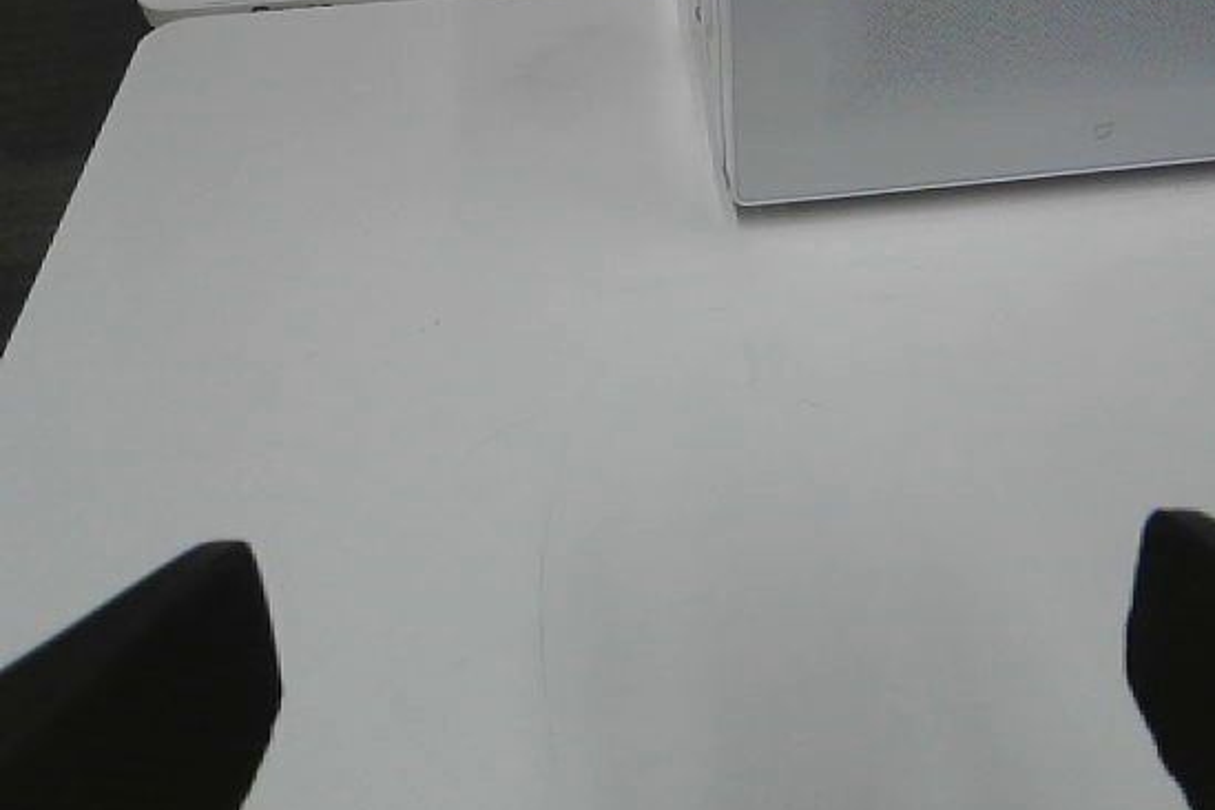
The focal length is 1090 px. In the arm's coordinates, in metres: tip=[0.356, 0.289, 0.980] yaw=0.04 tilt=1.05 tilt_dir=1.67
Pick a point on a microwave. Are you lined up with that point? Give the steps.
Microwave: pixel (1065, 36)
Spot straight below the gripper: below the picture
Offset right in the picture ≈ 0.141 m
Offset up in the picture ≈ 0.355 m
Picture right, in the arm's axes = (cos(yaw), sin(yaw)) = (cos(0.04), sin(0.04)) = (0.999, 0.040)
Picture up, in the arm's axes = (-sin(yaw), cos(yaw)) = (-0.040, 0.999)
Move = offset right · picture right + offset up · picture up = 0.141 · (0.999, 0.040) + 0.355 · (-0.040, 0.999) = (0.127, 0.360) m
Goal = tip + move = (0.356, 0.289) + (0.127, 0.360) = (0.483, 0.649) m
Distance to move = √(0.127² + 0.360²) = 0.382 m
Lined up (within 0.02 m)? 0.382 ≥ 0.02, so no
